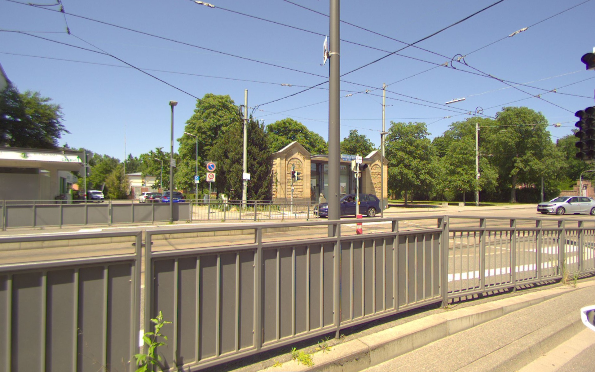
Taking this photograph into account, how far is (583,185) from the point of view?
182ft

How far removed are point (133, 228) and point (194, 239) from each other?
1832 millimetres

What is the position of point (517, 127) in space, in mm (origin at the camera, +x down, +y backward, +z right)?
(-8741, -45544, 32545)

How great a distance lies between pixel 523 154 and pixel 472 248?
148 feet

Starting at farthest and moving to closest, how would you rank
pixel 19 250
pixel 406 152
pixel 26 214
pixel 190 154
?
1. pixel 190 154
2. pixel 406 152
3. pixel 26 214
4. pixel 19 250

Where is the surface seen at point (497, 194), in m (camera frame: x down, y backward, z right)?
(0.99, -53.13, 34.35)

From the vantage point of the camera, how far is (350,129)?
4140 centimetres

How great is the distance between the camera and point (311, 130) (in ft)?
157

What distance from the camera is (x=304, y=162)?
25160 millimetres

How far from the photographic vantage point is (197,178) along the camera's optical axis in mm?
36360

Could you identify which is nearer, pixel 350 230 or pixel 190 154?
pixel 350 230

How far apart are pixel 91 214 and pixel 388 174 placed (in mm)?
26714

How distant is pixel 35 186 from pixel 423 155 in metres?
33.3

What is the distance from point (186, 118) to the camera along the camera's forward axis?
40.2m

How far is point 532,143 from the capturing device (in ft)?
151

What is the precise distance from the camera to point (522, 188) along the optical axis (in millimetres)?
51109

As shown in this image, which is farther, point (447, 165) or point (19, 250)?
point (447, 165)

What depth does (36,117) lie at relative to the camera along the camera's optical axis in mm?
25156

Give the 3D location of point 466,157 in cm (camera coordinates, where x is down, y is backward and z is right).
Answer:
(-385, -3977, 2169)

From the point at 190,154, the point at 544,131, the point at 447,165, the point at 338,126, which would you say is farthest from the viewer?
the point at 544,131

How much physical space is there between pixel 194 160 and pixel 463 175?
33130mm

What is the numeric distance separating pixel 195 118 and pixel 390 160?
24.1 m

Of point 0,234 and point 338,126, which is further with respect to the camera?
point 0,234
